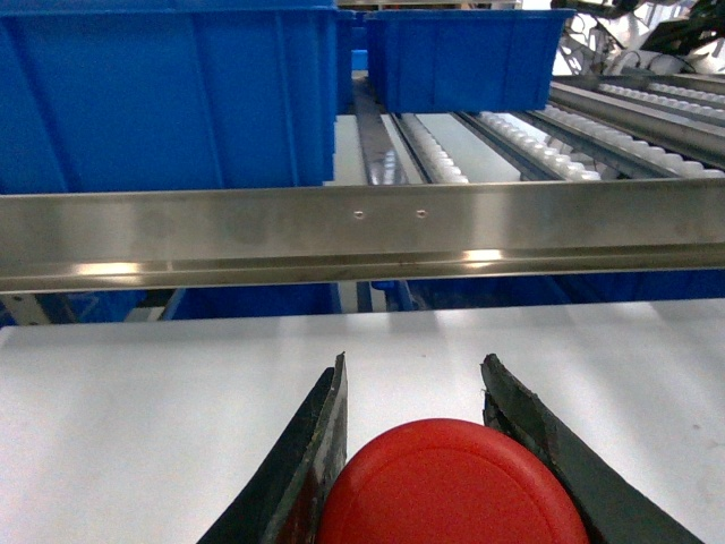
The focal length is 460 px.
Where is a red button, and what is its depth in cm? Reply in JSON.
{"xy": [436, 481], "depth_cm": 6.6}
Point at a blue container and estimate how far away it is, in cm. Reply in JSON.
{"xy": [411, 79], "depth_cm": 84.7}
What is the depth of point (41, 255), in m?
0.420
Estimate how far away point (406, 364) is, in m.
0.480
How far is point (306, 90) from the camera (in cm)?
37.5
